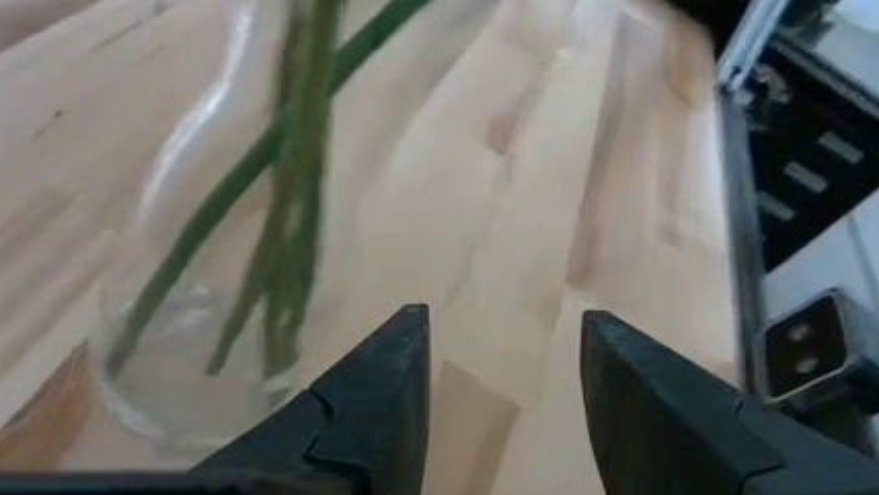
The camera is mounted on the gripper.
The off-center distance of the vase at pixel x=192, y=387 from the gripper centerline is 7.8cm left.
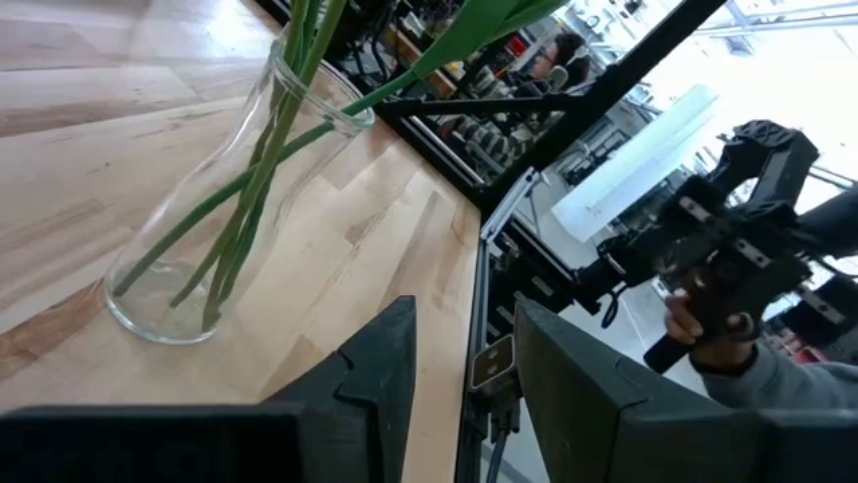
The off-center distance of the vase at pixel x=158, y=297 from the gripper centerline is 13.8cm left.
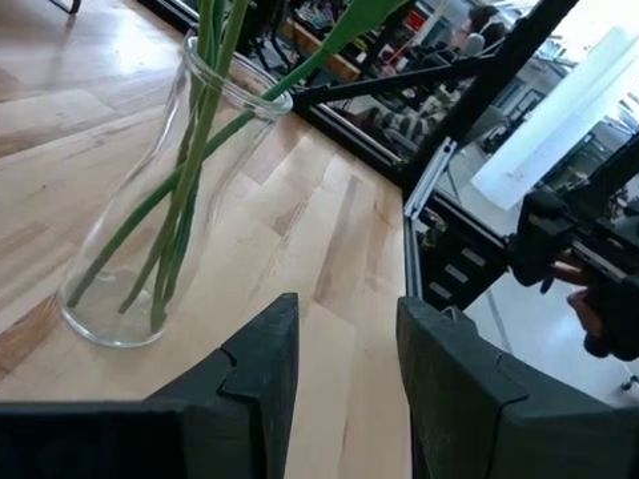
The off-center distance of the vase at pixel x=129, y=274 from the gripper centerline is 9.8cm left.
